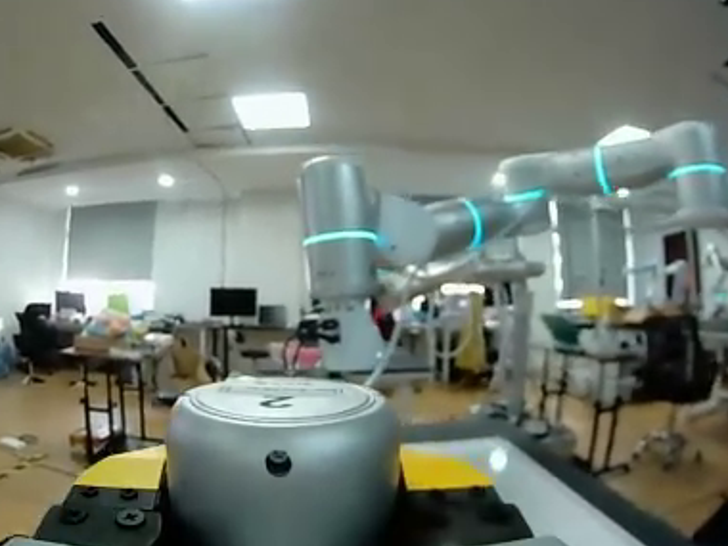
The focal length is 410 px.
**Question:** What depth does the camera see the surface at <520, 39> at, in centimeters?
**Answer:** 224.9 centimeters

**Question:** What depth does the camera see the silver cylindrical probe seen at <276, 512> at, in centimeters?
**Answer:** 6.6 centimeters

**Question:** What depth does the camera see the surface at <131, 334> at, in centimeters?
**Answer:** 201.2 centimeters

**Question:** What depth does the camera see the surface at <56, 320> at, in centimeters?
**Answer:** 411.5 centimeters

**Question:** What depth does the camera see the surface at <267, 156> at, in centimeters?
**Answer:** 401.7 centimeters

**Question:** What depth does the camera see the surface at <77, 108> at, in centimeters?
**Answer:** 254.0 centimeters

